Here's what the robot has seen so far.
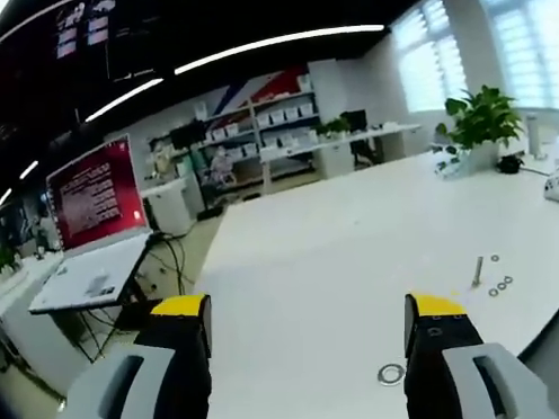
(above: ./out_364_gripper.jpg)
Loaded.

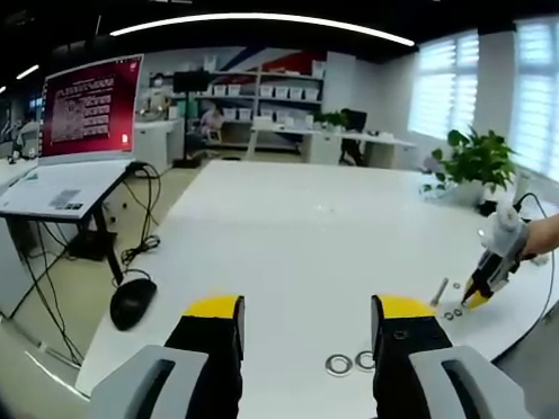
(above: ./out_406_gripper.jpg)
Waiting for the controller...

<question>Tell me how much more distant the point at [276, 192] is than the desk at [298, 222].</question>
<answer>about 0.21 meters</answer>
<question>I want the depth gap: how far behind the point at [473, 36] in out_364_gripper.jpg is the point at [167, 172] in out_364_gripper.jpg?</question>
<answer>about 3.32 meters</answer>
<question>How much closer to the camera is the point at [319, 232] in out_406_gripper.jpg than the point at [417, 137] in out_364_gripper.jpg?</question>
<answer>2.53 meters</answer>
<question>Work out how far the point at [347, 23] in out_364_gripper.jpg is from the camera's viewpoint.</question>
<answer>about 3.65 meters</answer>
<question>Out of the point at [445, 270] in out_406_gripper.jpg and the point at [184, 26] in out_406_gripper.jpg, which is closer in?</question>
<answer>the point at [445, 270] in out_406_gripper.jpg</answer>
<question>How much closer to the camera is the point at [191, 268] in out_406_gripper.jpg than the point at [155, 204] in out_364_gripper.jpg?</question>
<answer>3.07 meters</answer>
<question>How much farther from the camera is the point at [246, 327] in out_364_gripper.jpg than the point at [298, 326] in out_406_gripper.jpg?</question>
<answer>0.08 meters</answer>
